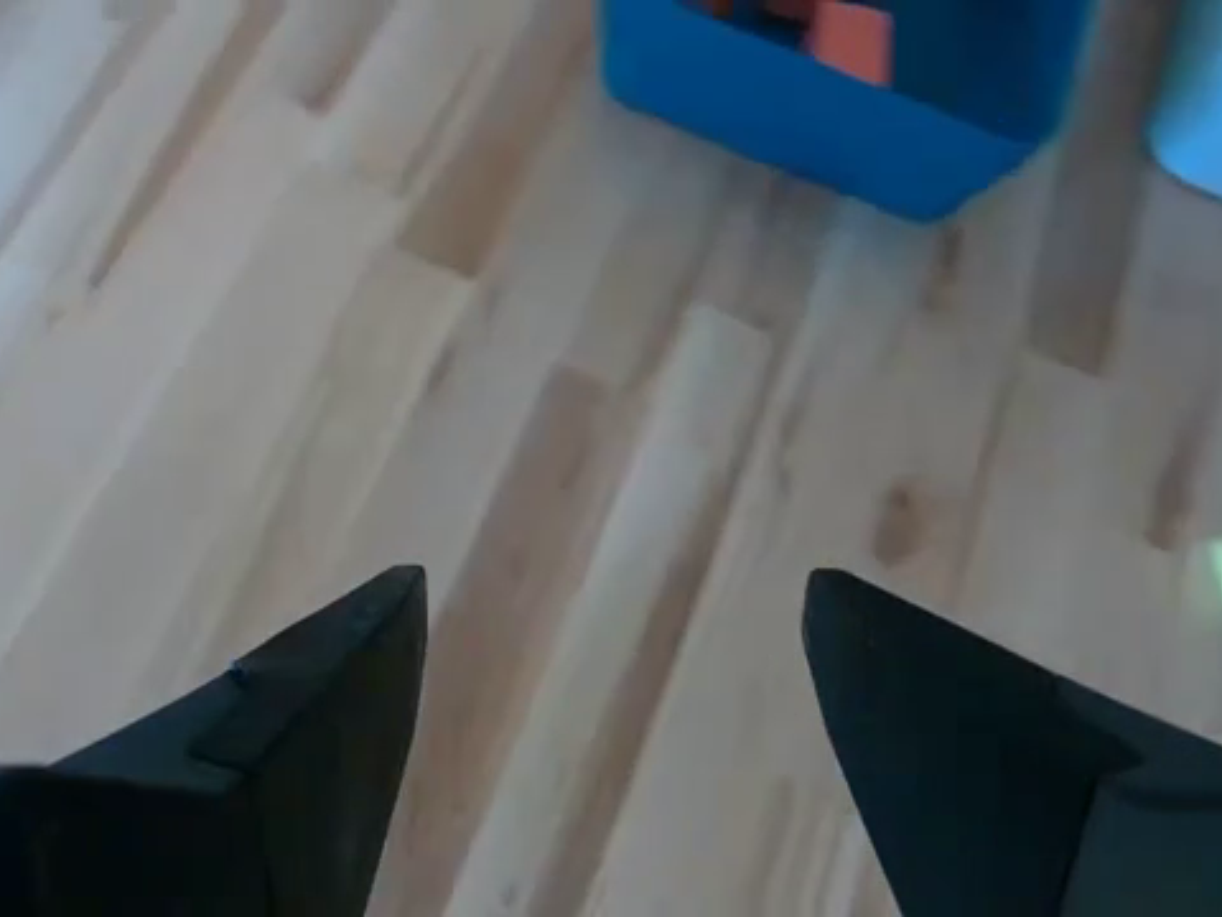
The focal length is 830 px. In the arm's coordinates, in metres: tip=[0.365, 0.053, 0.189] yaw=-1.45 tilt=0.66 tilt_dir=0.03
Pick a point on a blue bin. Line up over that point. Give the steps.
Blue bin: pixel (910, 143)
Going straight down, the gripper lands at: (545, 684)
Gap right in the picture ≈ 0.138 m
Gap up in the picture ≈ 0.203 m
Picture right, in the arm's axes = (cos(yaw), sin(yaw)) = (cos(-1.45), sin(-1.45)) = (0.121, -0.993)
Picture up, in the arm's axes = (-sin(yaw), cos(yaw)) = (0.993, 0.121)
Move = gap right × picture right + gap up × picture up = 0.138 × (0.121, -0.993) + 0.203 × (0.993, 0.121) = (0.218, -0.112) m
Target = tip + move = (0.365, 0.053) + (0.218, -0.112) = (0.583, -0.059) m
Distance to move = √(0.218² + (-0.112)²) = 0.245 m
Lined up before the move (within 0.02 m)? 0.245 ≥ 0.02, so no
